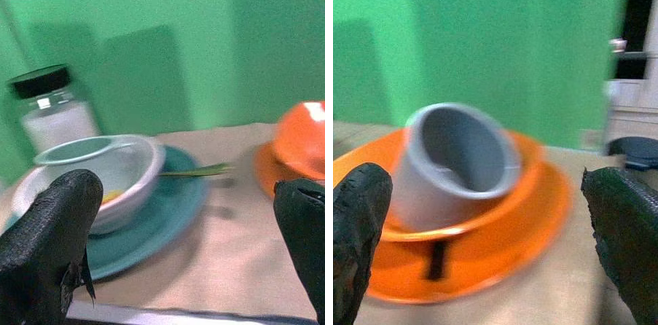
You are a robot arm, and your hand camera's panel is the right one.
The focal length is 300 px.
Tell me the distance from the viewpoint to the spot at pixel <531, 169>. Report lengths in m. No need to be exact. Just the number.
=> 0.24
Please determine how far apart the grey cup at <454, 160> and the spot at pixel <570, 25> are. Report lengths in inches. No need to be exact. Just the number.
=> 8
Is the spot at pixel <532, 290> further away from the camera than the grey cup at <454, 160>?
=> no
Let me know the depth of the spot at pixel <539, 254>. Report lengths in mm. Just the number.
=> 230
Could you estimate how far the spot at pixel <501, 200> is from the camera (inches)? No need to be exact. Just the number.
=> 8
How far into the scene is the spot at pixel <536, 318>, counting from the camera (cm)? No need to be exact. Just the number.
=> 19
